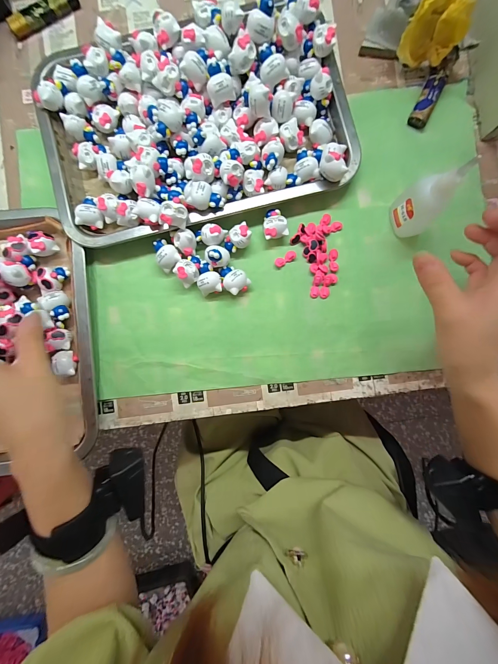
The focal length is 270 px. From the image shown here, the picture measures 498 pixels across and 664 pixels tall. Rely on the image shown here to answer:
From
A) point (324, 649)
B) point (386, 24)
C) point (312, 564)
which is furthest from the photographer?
point (386, 24)

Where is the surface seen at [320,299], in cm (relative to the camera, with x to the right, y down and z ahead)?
(7.5, -3.4, 29.0)

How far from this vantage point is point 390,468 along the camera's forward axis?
40.0 cm

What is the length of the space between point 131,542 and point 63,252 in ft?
3.872

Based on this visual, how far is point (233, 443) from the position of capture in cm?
40.8

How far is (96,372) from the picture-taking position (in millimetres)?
287

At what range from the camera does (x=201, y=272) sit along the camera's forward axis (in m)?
0.284

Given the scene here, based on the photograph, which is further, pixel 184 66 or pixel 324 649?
pixel 184 66

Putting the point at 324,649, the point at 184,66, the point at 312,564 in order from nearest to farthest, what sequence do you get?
1. the point at 324,649
2. the point at 312,564
3. the point at 184,66

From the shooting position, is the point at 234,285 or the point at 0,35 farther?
the point at 0,35

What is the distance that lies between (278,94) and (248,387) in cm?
29.5

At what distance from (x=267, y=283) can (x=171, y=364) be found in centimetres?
13.4

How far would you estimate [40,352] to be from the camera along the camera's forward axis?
0.223m

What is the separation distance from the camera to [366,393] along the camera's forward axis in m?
0.287

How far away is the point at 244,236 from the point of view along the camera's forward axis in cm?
27.3

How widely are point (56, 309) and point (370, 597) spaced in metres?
0.342

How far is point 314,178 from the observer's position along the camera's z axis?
11.14 inches

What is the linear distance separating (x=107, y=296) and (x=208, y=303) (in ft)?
0.362

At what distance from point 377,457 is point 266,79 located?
481 mm

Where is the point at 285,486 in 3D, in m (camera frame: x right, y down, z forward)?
(0.041, 0.176, 0.313)

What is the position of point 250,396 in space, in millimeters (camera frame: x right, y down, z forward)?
(2, 68, 289)

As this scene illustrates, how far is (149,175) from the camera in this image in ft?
0.835

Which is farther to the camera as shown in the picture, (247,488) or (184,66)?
(247,488)
